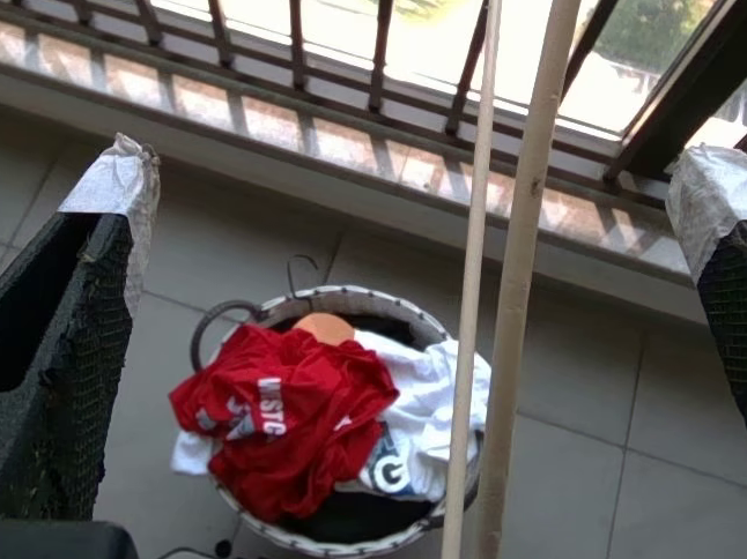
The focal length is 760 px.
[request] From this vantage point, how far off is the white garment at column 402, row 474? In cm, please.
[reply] 95.0 cm
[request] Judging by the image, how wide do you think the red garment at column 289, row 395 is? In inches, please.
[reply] 9.5 in
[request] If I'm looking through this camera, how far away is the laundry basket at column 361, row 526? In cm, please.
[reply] 96.0 cm
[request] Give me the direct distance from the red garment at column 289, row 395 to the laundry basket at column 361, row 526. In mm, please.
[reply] 209 mm
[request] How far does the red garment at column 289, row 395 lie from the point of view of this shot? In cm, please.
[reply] 90.7 cm
